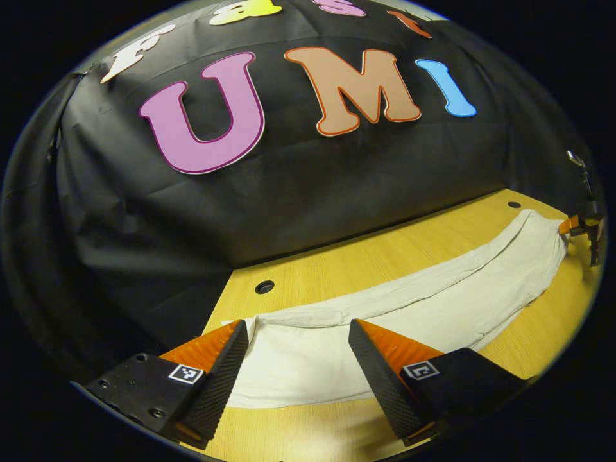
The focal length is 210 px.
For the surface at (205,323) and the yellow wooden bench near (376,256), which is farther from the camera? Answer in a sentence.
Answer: The surface at (205,323) is the farther one.
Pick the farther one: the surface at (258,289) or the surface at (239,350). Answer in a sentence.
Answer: The surface at (258,289) is more distant.
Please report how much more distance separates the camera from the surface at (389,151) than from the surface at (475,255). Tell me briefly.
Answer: 14.4 centimeters, approximately.
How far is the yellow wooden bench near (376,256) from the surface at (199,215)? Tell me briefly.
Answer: Roughly 43.2 centimeters.
